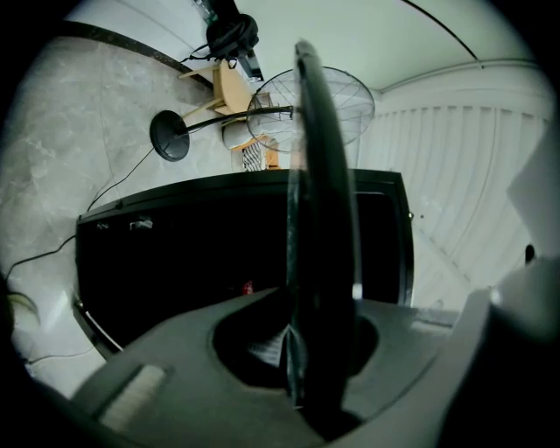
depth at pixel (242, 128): 61.2 inches.
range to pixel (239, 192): 6.2 inches.
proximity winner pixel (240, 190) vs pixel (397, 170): Pixel (240, 190).
